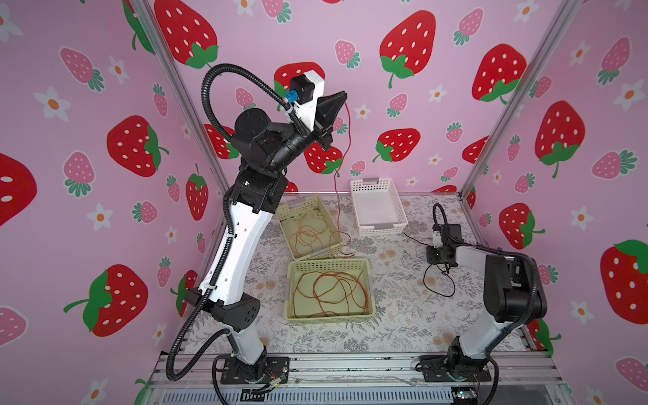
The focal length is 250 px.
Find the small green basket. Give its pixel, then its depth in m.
(309, 230), 1.094 m
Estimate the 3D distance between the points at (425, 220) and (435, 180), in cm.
22.5
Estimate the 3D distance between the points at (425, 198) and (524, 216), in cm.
42.7
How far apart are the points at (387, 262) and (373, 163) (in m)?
0.46
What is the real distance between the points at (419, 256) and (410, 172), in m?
0.41
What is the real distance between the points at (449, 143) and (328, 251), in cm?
69.2
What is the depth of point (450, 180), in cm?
121.0
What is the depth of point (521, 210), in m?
0.89
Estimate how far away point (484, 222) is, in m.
1.12
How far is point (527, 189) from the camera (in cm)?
85.9
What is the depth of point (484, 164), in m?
1.10
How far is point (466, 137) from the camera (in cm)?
104.4
